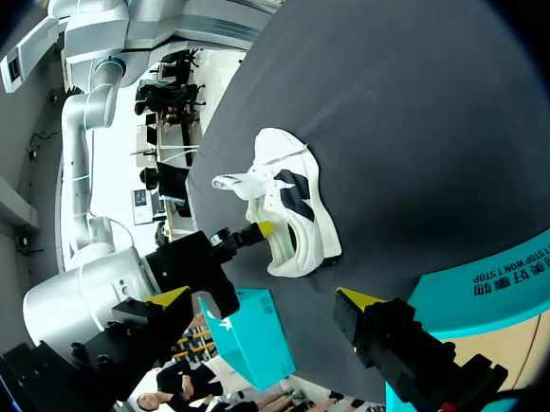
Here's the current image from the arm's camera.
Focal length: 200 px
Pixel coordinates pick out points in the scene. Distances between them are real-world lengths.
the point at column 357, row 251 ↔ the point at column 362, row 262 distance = 0.8 inches
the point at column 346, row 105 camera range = 11.0 inches
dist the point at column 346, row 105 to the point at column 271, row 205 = 8.1 inches
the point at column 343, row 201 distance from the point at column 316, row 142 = 4.6 inches
